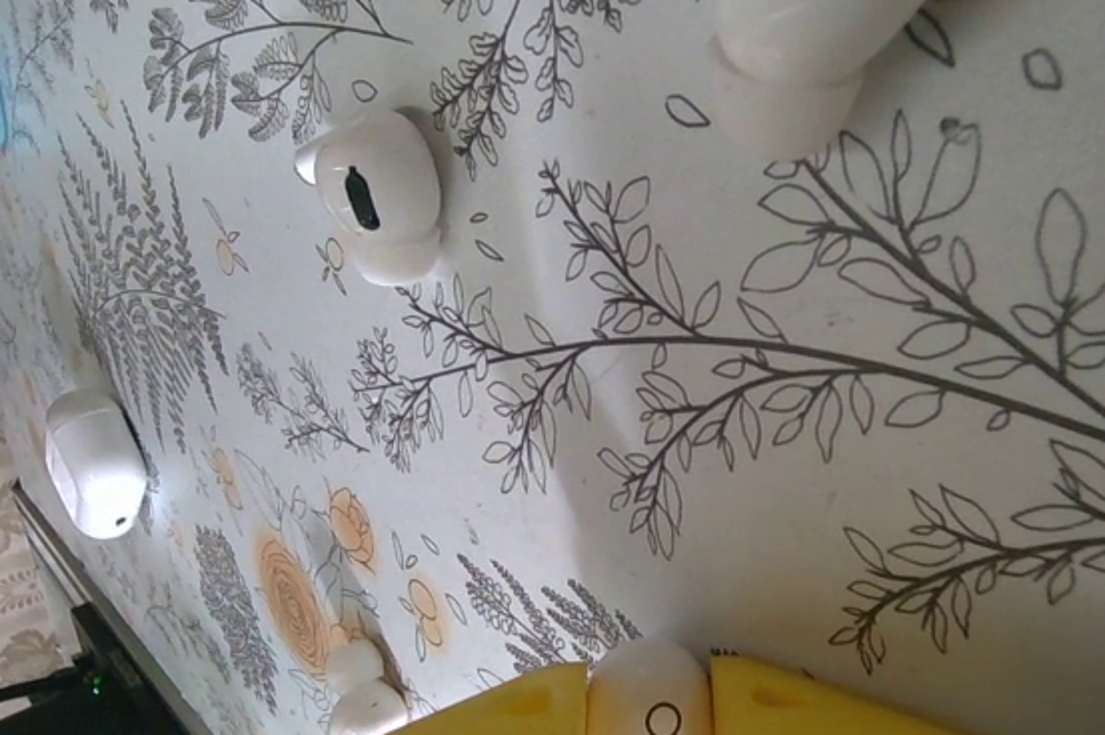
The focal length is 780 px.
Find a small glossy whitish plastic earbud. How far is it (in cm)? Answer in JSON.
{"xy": [370, 170], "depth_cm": 9.5}
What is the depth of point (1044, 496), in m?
0.061
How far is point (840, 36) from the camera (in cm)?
5.3
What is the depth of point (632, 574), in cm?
10.0
